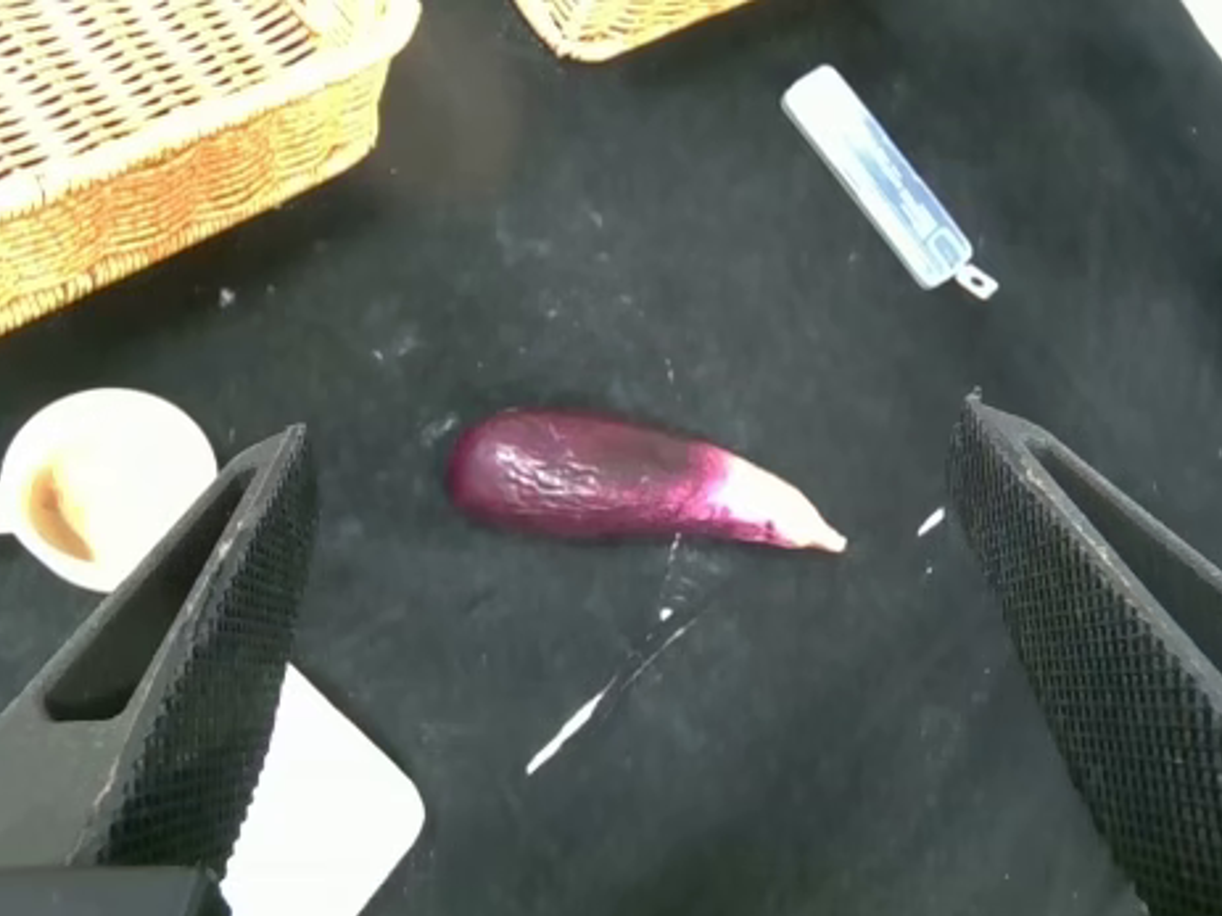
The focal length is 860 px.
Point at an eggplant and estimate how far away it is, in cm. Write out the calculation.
Location: (634, 481)
Edges: (645, 536), (651, 428)
Span in the image = √((651 − 645)² + (536 − 428)²) = 108 px
True span ≈ 4.0 cm
Distance = focal length × true span ÷ span in the image = 860 × 4.0 ÷ 108 = 31.9 cm
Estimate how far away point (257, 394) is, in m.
0.297
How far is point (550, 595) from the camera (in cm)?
31.8
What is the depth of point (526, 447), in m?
0.292
